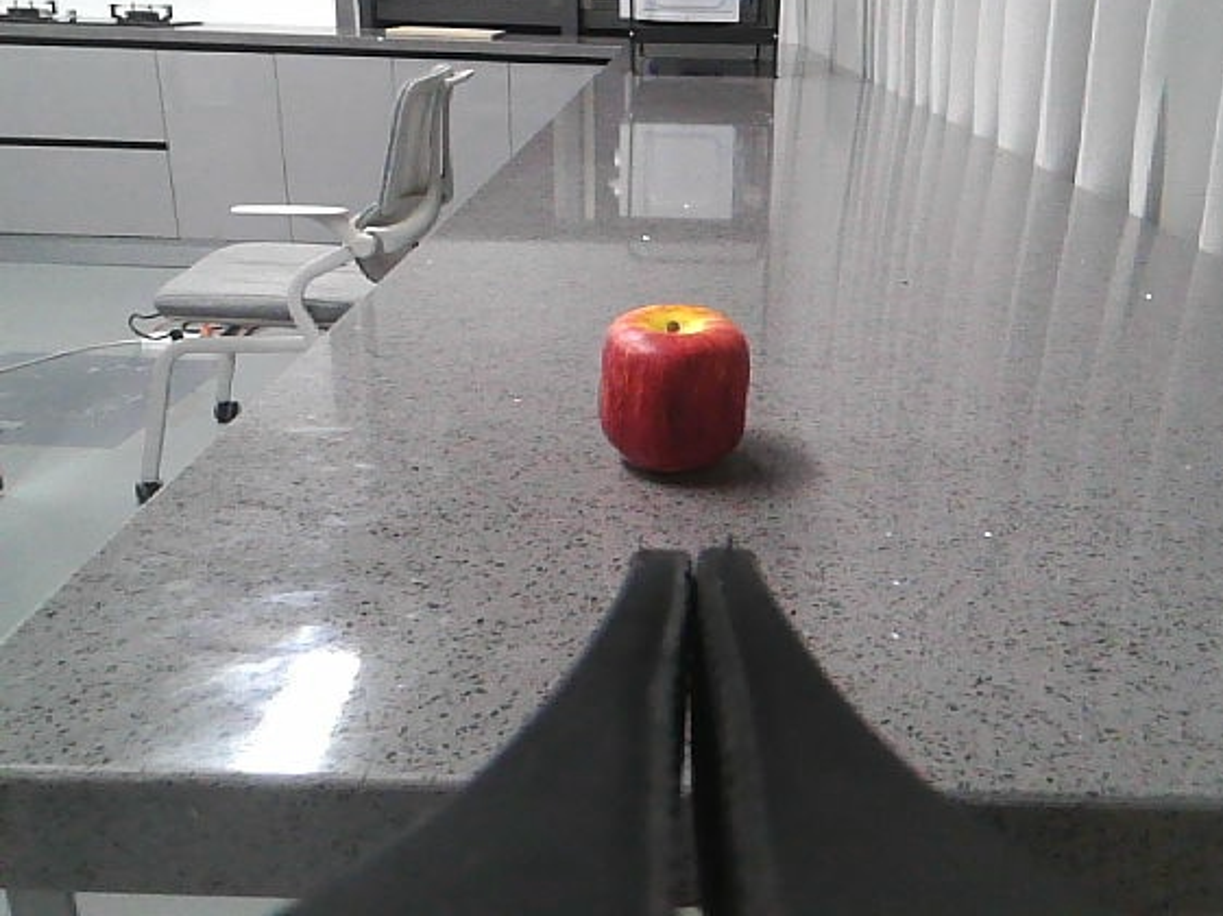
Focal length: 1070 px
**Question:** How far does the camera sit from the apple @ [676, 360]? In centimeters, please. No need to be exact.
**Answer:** 45cm.

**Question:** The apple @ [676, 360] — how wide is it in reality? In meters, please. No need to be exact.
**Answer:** 0.06m or so.

